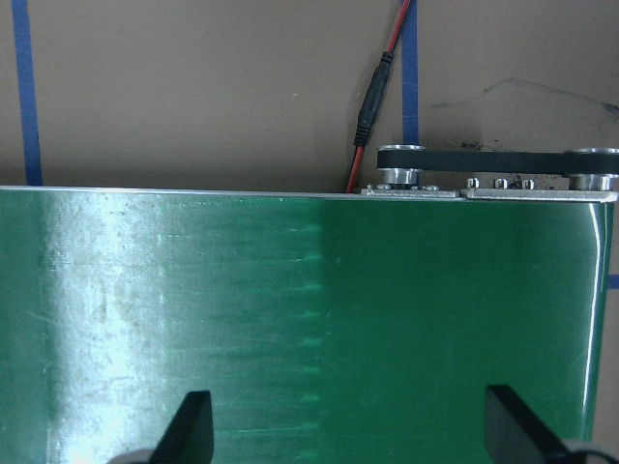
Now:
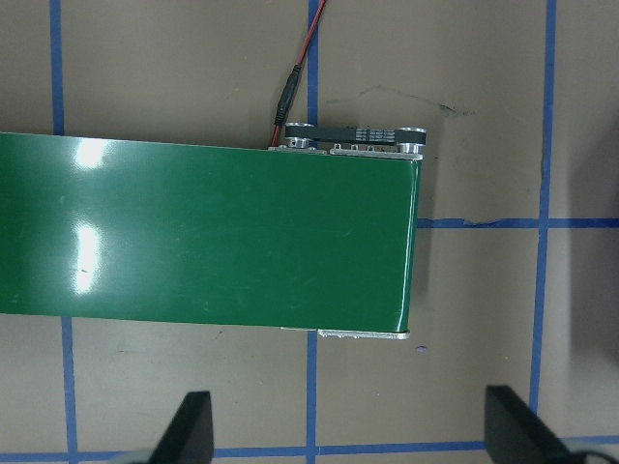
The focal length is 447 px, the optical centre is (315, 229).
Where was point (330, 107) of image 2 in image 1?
[437, 115]
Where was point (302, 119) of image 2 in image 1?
[395, 135]
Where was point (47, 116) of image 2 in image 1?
[15, 147]
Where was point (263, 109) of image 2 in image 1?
[336, 123]
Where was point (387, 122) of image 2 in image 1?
[525, 133]
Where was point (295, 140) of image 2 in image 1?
[395, 173]
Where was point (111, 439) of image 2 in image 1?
out of view
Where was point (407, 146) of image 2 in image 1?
[591, 179]
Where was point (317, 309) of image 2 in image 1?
[447, 447]
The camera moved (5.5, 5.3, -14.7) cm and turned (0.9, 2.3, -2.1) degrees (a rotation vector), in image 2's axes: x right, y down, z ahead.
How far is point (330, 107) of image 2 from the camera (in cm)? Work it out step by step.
In image 1: (437, 115)
Lens distortion: small
Without the rotation = (437, 115) rotated by (-0.9, -2.3, 2.1) degrees = (421, 128)
Disparity in x = 421 − 330 = 91 px
Pixels from centre = 421 − 315 = 106 px
Depth = (focal length × move right − pixels from centre × move ahead) / disparity = (447 × 5.5 − 106 × (-14.7)) / 91 = (2458.5 − (-1558.2)) / 91 = 4016.7 / 91 = 44.1 cm
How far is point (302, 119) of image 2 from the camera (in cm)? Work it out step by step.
In image 1: (395, 135)
Lens distortion: small
Without the rotation = (395, 135) rotated by (-0.9, -2.3, 2.1) degrees = (380, 146)
Disparity in x = 380 − 302 = 78 px
Pixels from centre = 380 − 315 = 65 px
Depth = (focal length × move right − pixels from centre × move ahead) / disparity = (447 × 5.5 − 65 × (-14.7)) / 78 = (2458.5 − (-955.5)) / 78 = 3414 / 78 = 43.8 cm
